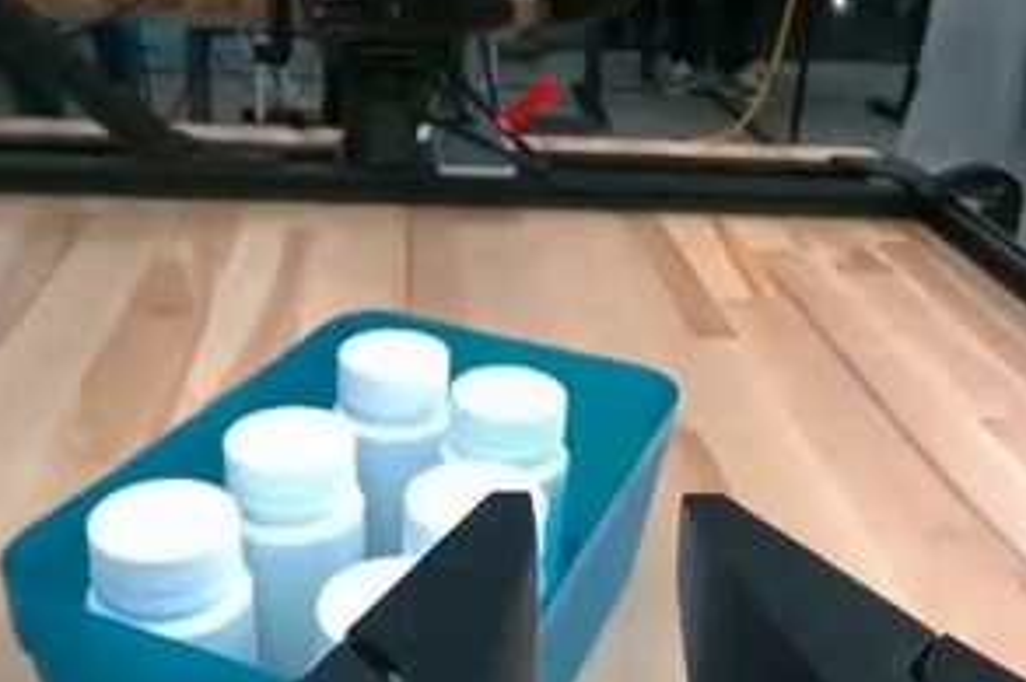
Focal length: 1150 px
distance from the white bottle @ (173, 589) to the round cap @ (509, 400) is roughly 93 millimetres
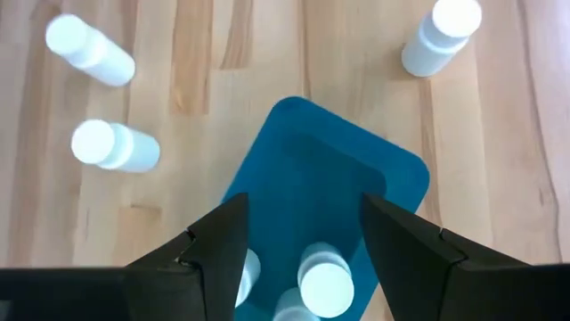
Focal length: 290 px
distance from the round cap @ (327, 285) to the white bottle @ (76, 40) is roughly 278 millimetres
